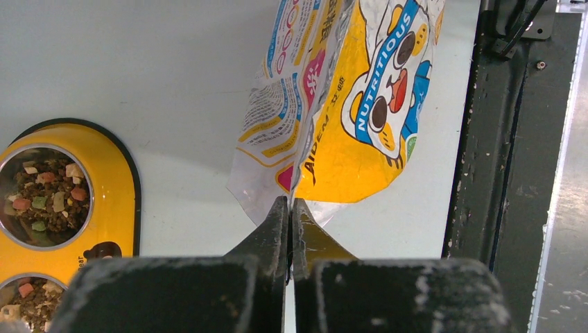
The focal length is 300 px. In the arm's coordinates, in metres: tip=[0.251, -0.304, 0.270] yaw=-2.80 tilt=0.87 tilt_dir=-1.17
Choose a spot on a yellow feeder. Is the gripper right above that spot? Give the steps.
Yellow feeder: pixel (54, 259)
Where the gripper would land: (307, 177)
Error right in the picture ≈ -0.329 m
Error up in the picture ≈ -0.106 m
Picture right, in the arm's axes = (cos(yaw), sin(yaw)) = (cos(-2.80), sin(-2.80)) = (-0.942, -0.335)
Picture up, in the arm's axes = (-sin(yaw), cos(yaw)) = (0.335, -0.942)
Move = error right × picture right + error up × picture up = -0.329 × (-0.942, -0.335) + (-0.106) × (0.335, -0.942) = (0.274, 0.210) m
Goal = tip + move = (0.251, -0.304) + (0.274, 0.210) = (0.525, -0.094) m
Length of the move = √(0.274² + 0.210²) = 0.345 m
Lined up (within 0.02 m)? 0.345 ≥ 0.02, so no
